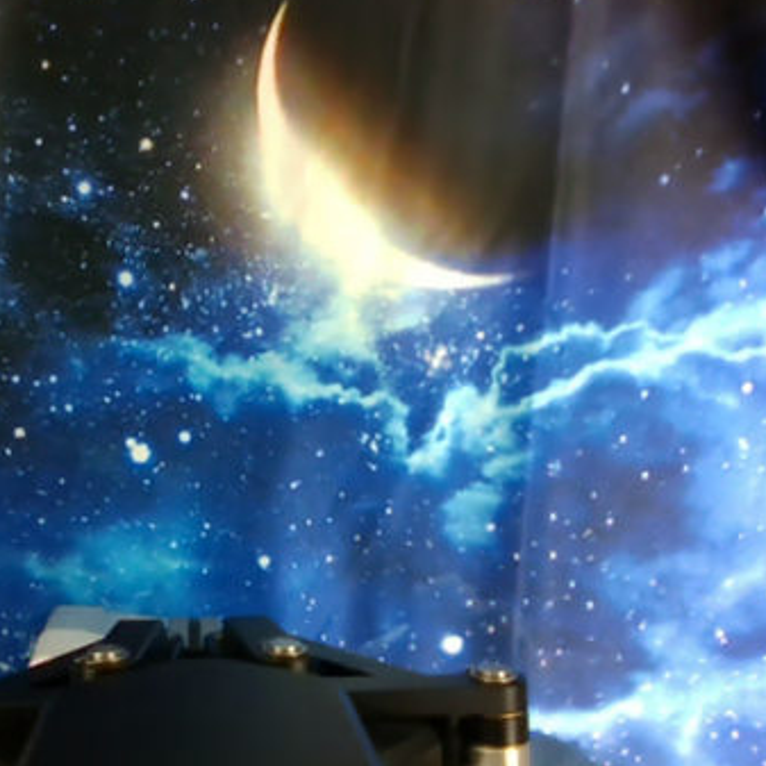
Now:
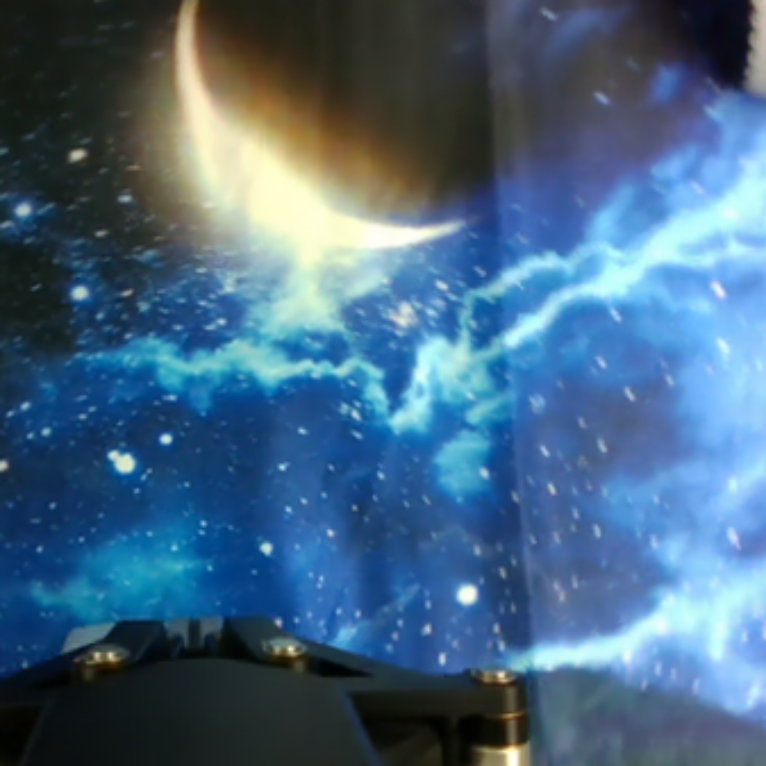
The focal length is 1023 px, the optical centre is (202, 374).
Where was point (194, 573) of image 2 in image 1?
[188, 574]
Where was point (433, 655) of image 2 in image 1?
hidden
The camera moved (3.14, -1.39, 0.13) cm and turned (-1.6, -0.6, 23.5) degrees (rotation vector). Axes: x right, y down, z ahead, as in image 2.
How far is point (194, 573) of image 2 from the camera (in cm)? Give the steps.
Same point in image 1: (188, 574)
Lens distortion: small
Corrected for the turn = (188, 574) rotated by (1.6, 0.6, -23.5) degrees = (273, 532)
Disparity in x = 273 − 194 = 79 px
Pixels from centre = 273 − 202 = 71 px
Depth = (focal length × move right − pixels from centre × move ahead) / disparity = (1023 × 3.14 − 71 × 0.13) / 79 = (3212.22 − 9.23) / 79 = 3202.99 / 79 = 40.5 cm
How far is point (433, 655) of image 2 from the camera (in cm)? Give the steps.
Same point in image 1: hidden, so can't triangulate
Estimated depth ≈ 40.9 cm
